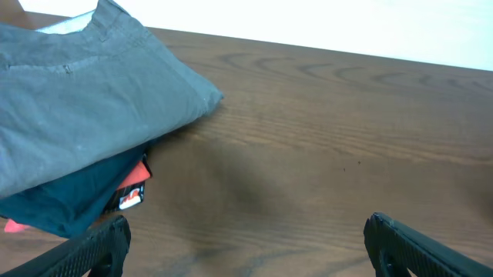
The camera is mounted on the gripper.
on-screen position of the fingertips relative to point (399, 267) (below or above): above
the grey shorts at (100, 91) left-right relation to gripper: left
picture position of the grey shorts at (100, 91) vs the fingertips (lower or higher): higher
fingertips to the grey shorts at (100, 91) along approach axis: 242 mm
